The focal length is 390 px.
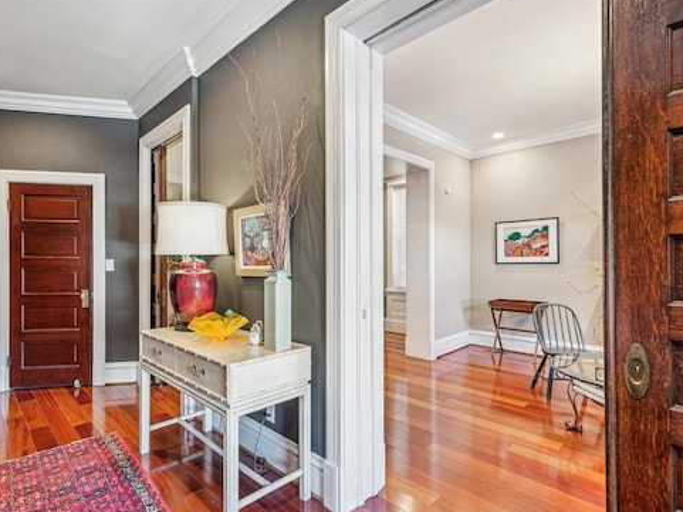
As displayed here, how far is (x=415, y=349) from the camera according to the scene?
493 centimetres

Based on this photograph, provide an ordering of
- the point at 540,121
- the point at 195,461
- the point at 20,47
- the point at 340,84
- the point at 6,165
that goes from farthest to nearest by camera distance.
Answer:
the point at 540,121, the point at 6,165, the point at 20,47, the point at 195,461, the point at 340,84

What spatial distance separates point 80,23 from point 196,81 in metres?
0.80

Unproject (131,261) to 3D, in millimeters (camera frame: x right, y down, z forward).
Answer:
(-2160, 60, 3818)

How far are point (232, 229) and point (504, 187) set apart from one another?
13.3 ft

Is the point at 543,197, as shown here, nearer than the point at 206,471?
No

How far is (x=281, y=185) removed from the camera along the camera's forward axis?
6.61 feet

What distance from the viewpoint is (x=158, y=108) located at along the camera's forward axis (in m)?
3.47

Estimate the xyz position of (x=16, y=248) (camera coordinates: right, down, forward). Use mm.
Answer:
(-3093, -66, 3451)

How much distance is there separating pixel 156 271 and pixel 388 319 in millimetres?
3893

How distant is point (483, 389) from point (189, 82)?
371 cm

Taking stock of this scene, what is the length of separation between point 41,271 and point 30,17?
2241mm

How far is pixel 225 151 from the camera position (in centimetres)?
267

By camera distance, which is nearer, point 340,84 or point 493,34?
point 340,84

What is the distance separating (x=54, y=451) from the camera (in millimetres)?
2269

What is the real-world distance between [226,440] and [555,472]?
190 centimetres

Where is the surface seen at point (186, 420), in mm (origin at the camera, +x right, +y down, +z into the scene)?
(-1084, 1147, 2619)

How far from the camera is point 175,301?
232 cm

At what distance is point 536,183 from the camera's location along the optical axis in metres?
5.11

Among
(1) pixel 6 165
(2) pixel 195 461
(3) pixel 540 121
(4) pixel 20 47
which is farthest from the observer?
(3) pixel 540 121

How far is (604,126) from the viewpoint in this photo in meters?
0.96

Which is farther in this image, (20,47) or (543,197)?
(543,197)

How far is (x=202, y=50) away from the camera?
275 cm
